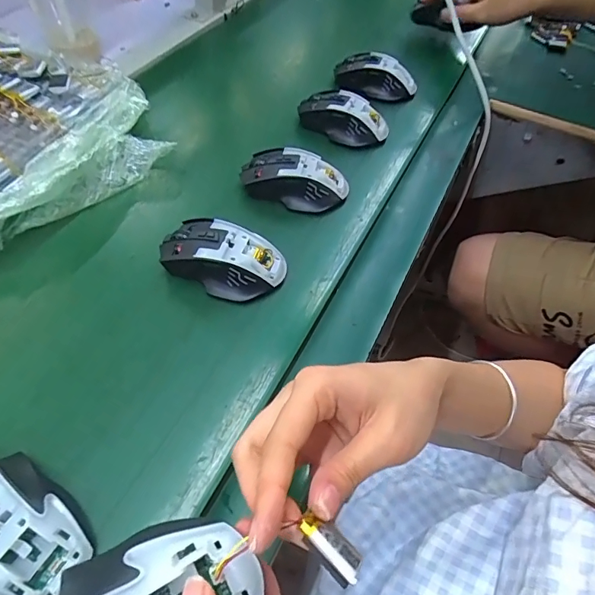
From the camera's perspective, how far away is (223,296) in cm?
39.7

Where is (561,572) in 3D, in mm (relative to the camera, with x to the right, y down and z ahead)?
(134, 139, 223)

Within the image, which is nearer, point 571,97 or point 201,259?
point 201,259

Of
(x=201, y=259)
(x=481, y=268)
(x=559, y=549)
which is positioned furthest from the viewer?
(x=481, y=268)

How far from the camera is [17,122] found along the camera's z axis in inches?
18.60

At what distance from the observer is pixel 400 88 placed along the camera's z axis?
0.614m

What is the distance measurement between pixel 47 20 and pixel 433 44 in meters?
0.592

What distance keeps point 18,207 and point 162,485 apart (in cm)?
27.7

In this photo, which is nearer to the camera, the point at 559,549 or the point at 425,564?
the point at 559,549

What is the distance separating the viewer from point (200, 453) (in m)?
0.319

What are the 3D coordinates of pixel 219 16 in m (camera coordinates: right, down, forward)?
(-0.133, -0.479, 0.751)

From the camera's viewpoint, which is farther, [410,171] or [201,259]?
[410,171]

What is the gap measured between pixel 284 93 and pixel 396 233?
0.574m

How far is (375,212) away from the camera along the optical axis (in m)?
0.477

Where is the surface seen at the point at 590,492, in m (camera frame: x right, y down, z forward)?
(0.155, 0.103, 0.233)

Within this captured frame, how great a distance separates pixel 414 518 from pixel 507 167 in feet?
1.774

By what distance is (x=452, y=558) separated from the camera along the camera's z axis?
0.344m

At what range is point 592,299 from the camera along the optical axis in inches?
26.01

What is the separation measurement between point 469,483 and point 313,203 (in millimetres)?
322

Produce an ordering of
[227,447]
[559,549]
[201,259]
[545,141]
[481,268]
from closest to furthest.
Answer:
[559,549] → [227,447] → [201,259] → [545,141] → [481,268]

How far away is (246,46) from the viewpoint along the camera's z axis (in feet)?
2.697

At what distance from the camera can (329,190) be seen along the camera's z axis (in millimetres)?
468

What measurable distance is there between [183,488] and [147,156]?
14.06 inches
